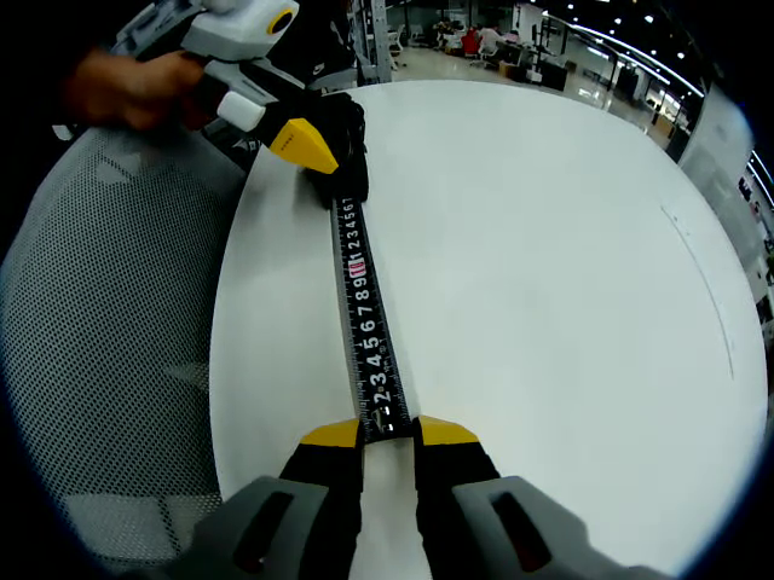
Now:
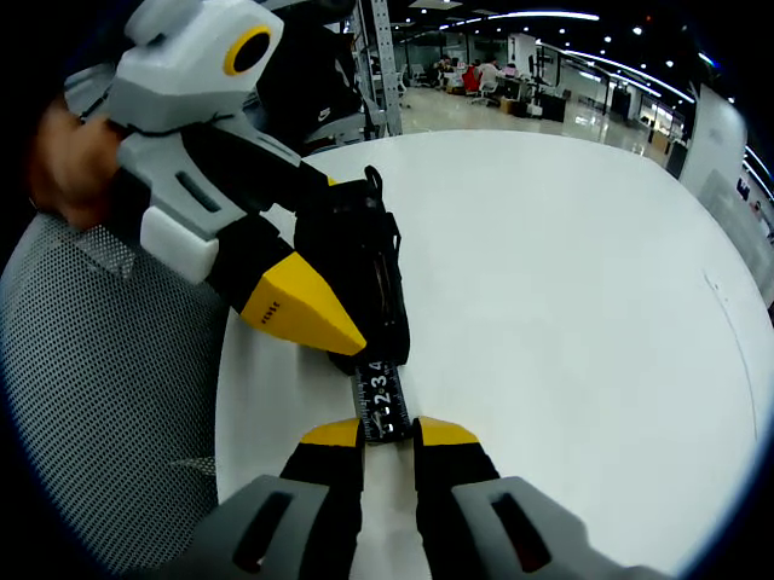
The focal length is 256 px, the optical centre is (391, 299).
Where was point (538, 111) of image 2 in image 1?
[538, 78]
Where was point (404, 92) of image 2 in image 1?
[400, 51]
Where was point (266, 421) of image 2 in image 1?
[264, 248]
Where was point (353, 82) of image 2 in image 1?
[347, 41]
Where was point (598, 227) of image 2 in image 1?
[541, 147]
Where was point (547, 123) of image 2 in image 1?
[546, 90]
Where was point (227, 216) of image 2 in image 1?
[270, 99]
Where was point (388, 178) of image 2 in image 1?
[369, 111]
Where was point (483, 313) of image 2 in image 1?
[425, 180]
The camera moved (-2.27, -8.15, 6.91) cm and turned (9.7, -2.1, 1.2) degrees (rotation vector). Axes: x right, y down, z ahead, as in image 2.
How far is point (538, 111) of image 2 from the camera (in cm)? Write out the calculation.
In image 1: (538, 78)
Lens distortion: too large to triangulate
Estimated depth ≈ 267.7 cm
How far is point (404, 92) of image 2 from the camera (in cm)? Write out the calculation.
In image 1: (400, 51)
Lens distortion: too large to triangulate
Estimated depth ≈ 391.3 cm
